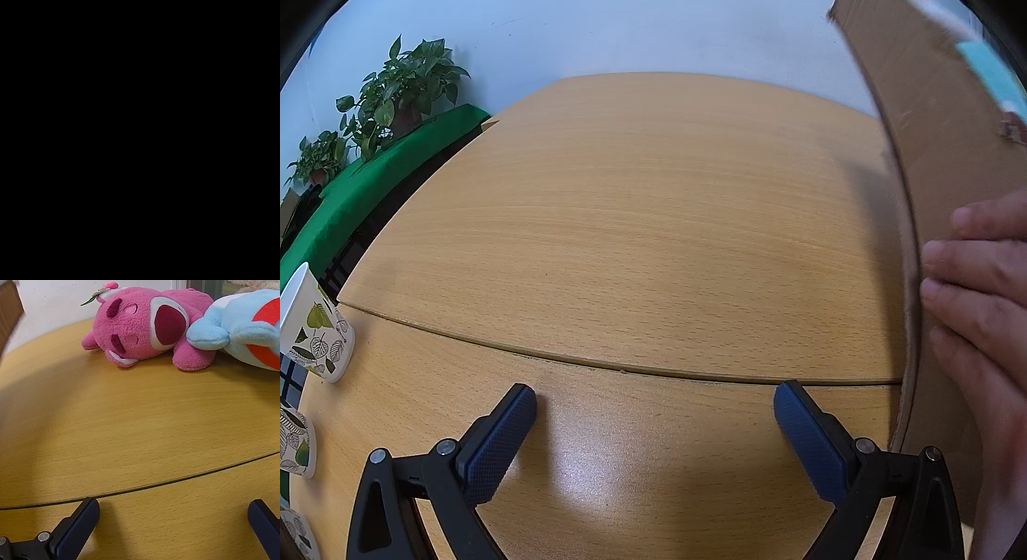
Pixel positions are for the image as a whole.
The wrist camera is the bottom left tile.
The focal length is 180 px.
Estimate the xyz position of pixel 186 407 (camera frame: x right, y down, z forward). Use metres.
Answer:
(0.042, -0.012, 0.157)

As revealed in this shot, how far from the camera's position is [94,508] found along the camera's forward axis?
9.5cm

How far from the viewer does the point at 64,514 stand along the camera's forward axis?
102 mm

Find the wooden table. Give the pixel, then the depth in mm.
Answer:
(171, 426), 142 mm

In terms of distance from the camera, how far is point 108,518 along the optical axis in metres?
0.097

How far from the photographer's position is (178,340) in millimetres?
193

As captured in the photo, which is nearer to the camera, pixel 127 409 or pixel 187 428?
pixel 187 428

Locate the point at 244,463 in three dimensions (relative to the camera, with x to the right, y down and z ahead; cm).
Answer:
(7.6, 3.1, 11.0)

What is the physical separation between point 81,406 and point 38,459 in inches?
2.79

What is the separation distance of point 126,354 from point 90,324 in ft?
1.397

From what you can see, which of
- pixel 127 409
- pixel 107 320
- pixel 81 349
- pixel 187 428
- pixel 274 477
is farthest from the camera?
pixel 81 349

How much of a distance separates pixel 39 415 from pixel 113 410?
0.097m

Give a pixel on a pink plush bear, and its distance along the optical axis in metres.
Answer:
[142,329], 0.177 metres

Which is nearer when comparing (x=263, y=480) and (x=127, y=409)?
(x=263, y=480)

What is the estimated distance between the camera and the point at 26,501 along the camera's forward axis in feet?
0.367

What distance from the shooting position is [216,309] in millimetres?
164

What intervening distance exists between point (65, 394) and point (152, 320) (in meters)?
0.132

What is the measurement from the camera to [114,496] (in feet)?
0.353

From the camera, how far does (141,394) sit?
17.8 cm

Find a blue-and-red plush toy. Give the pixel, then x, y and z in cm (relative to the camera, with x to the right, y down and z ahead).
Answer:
(271, 332), at (9.8, -7.6, 9.9)
